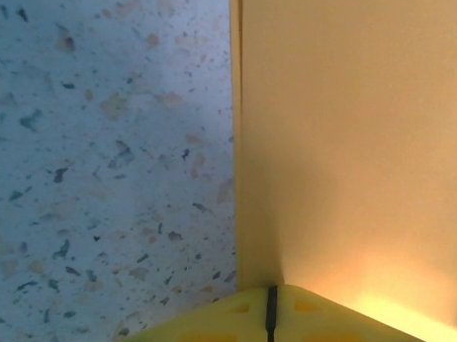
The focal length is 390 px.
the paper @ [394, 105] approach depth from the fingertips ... 0.9 centimeters
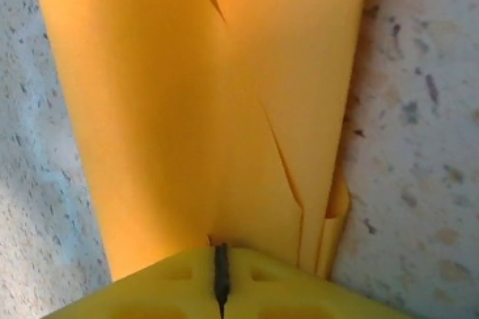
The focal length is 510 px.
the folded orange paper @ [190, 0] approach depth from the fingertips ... 1.1 centimeters
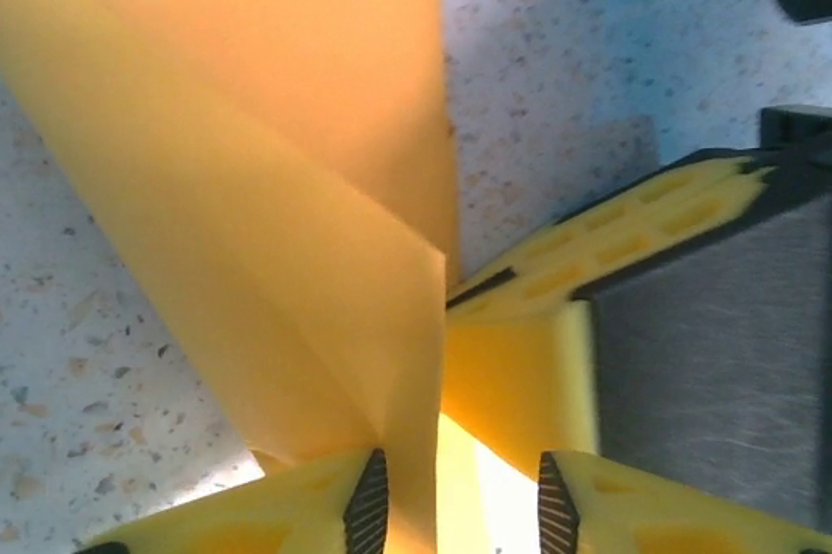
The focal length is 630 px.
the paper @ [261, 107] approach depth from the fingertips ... 3.2 centimeters
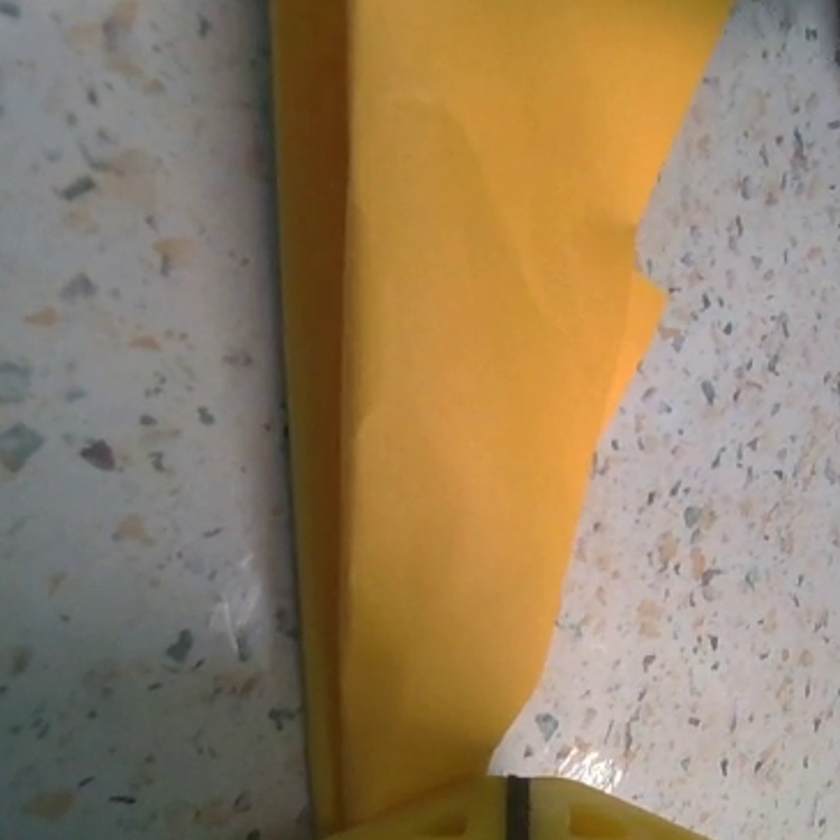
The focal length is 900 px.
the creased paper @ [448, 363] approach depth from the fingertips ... 1.1 centimeters
